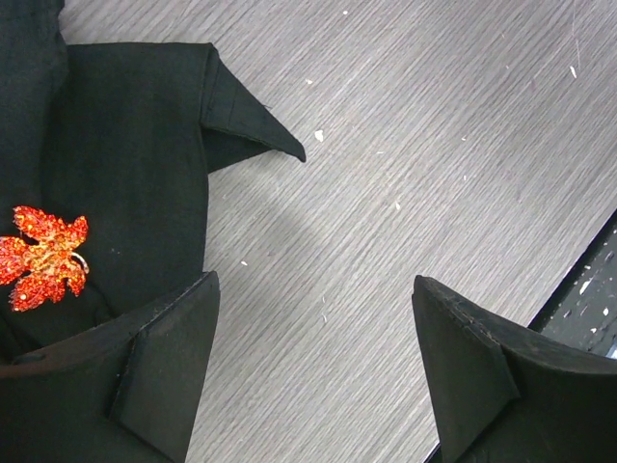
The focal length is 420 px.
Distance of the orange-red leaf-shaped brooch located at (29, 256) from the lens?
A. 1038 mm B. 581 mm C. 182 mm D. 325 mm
C. 182 mm
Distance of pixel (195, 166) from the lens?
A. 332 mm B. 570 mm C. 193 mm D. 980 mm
C. 193 mm
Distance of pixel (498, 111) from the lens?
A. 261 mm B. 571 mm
A. 261 mm
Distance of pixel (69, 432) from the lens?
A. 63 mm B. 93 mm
A. 63 mm
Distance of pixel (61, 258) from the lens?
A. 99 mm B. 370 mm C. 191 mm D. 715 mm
C. 191 mm
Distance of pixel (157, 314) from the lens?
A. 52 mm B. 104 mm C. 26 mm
B. 104 mm
